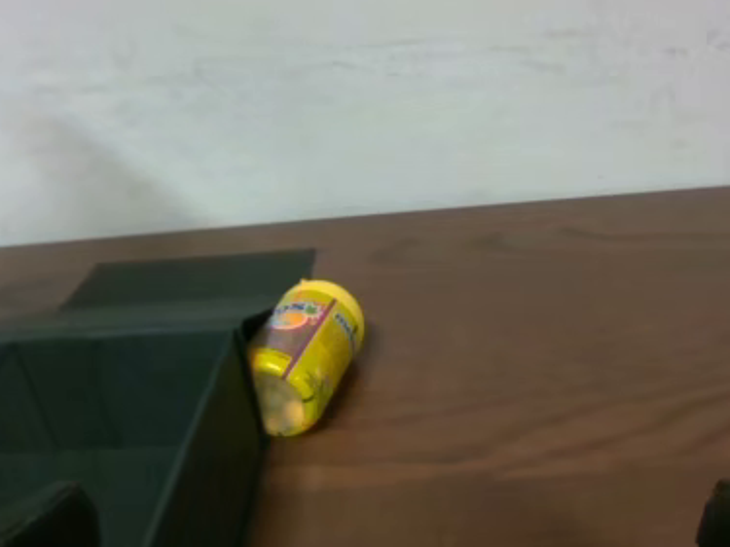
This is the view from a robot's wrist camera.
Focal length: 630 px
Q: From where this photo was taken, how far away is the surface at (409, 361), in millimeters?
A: 403 mm
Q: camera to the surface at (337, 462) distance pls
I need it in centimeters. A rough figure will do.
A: 33 cm
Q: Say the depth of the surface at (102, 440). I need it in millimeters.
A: 350 mm
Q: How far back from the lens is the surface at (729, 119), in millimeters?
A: 564 mm
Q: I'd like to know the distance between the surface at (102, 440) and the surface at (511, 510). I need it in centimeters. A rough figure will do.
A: 22 cm
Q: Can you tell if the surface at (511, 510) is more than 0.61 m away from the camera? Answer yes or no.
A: no
